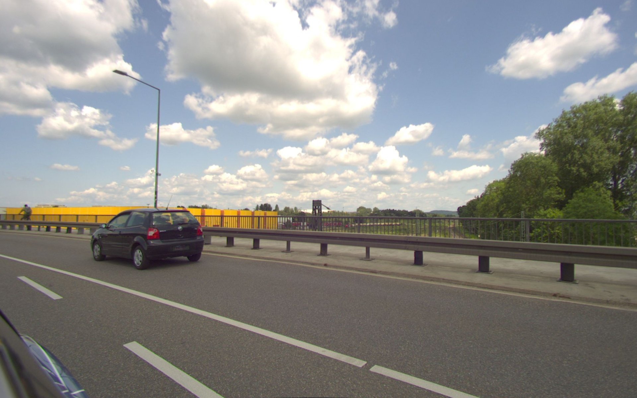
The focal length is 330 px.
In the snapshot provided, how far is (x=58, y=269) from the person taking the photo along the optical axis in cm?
818

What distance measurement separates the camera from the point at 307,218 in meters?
12.9

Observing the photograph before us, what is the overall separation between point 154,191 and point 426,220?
52.5 ft

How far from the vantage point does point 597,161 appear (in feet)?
223

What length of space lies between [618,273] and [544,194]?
245 ft

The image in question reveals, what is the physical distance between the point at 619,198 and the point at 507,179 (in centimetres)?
2175

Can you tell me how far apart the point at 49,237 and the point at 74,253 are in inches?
346

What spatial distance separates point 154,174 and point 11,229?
12196 mm

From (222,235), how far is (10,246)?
38.0 ft

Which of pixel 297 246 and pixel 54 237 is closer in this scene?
pixel 297 246

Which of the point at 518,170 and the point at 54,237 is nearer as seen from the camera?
the point at 54,237

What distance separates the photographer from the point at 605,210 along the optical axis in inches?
1656

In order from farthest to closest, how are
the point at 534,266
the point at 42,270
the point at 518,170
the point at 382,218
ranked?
1. the point at 518,170
2. the point at 382,218
3. the point at 42,270
4. the point at 534,266

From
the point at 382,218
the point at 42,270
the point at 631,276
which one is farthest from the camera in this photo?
the point at 382,218

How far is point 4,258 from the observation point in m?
10.3

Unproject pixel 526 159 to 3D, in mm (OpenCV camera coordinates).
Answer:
(45000, -8007, 70093)

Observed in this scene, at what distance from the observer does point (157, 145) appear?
1982cm

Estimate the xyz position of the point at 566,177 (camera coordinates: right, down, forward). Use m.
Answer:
(55.20, -4.32, 72.20)

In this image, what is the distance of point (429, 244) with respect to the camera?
6947mm

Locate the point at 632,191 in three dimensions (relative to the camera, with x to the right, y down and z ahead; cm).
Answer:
(6755, -137, 7021)

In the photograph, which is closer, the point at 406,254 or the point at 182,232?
the point at 182,232

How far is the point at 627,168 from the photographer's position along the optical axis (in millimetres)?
71113

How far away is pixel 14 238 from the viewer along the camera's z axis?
17.4 metres
